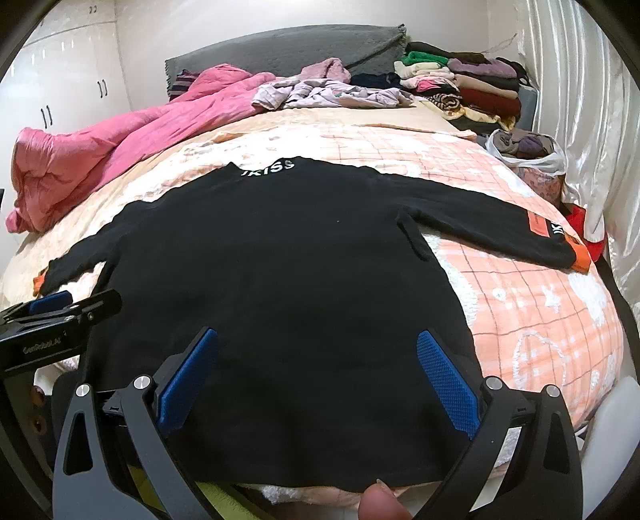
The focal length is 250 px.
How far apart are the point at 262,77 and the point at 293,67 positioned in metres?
0.44

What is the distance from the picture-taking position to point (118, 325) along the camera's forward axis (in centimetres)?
19.5

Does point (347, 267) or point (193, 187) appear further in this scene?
point (193, 187)

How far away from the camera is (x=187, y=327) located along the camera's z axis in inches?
7.65

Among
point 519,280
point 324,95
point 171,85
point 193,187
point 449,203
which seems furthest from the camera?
point 171,85

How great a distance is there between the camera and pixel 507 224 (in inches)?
10.66

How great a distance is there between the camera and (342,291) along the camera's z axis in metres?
0.21

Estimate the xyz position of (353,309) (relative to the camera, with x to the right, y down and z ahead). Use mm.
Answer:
(29, 38, 198)

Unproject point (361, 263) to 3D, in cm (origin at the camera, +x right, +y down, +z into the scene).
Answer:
(4.1, 0.1, 23.4)

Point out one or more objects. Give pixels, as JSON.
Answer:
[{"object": "peach checked bedspread", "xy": [540, 320]}, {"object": "plastic bag", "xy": [528, 152]}]

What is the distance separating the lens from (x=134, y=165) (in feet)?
2.30

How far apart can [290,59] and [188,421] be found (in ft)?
7.31

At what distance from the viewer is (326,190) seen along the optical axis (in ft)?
1.08

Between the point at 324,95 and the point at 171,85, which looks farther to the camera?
the point at 171,85

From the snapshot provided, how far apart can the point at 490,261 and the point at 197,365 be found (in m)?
0.29

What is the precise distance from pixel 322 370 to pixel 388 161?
1.310 ft

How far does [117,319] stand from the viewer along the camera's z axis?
199 millimetres

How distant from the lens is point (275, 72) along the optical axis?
1.54m
